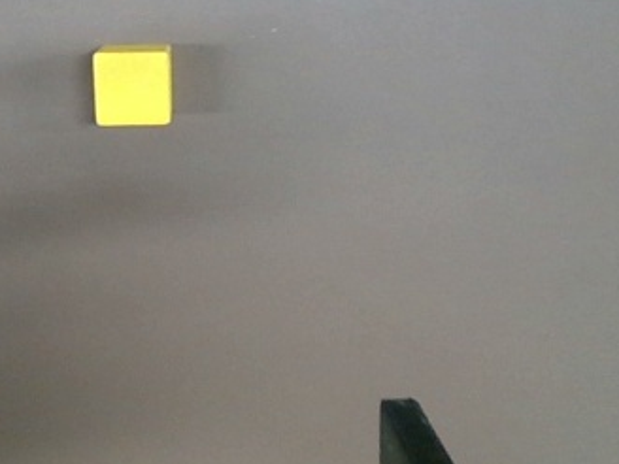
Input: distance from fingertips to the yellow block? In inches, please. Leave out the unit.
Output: 13.5
